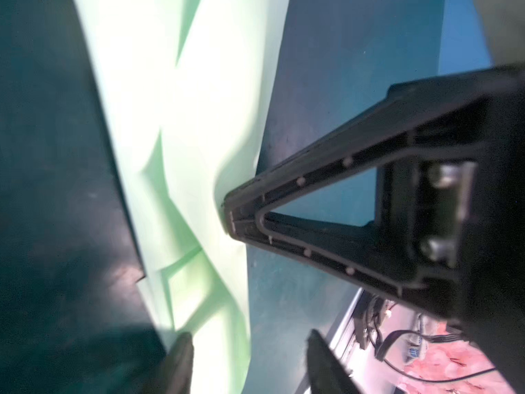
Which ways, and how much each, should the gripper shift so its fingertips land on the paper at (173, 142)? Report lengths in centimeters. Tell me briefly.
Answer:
2.5 cm to the left, 6.8 cm up and 1.8 cm forward to reach the paper at (173, 142).
